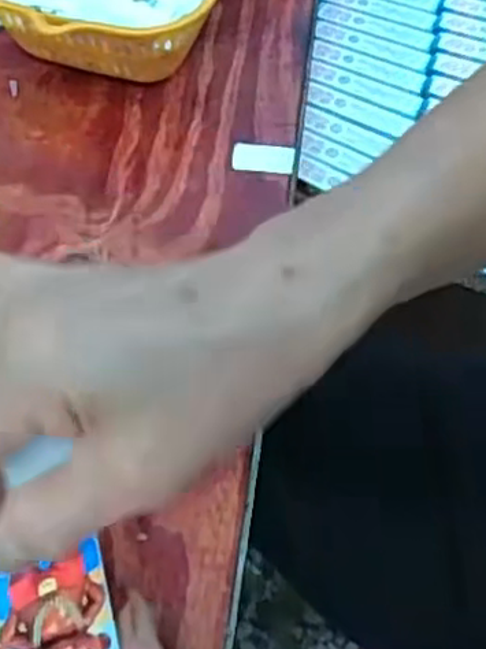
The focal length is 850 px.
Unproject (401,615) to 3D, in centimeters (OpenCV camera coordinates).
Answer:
(8.4, 15.3, 49.8)

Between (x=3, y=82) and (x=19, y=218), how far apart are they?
9.4cm

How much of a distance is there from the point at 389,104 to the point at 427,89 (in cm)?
3.1

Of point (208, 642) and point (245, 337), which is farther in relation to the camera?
point (208, 642)

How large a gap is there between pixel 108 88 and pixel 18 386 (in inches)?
10.61

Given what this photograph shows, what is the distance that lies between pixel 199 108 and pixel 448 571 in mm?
285

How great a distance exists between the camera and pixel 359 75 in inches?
23.69

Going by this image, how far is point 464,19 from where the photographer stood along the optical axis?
2.072ft

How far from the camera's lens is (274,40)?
47.6 centimetres

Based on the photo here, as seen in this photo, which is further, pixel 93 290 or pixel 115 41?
pixel 115 41

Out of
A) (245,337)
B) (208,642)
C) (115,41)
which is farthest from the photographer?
(115,41)

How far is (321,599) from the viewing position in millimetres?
503

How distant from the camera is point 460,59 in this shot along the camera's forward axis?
60.8 centimetres

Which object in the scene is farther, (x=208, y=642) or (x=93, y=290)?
(x=208, y=642)

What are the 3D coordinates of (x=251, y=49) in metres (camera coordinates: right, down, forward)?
(0.005, -0.157, 0.473)

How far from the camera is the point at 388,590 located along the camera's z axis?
1.640 ft

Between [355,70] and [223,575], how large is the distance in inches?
15.41

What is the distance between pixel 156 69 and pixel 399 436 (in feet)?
0.816

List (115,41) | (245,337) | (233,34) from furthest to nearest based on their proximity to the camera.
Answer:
(233,34) > (115,41) > (245,337)

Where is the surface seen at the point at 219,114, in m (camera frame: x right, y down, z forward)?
(-0.012, -0.113, 0.447)

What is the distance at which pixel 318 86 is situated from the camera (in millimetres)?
596

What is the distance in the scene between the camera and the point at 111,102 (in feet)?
1.477

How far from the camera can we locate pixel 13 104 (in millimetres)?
447
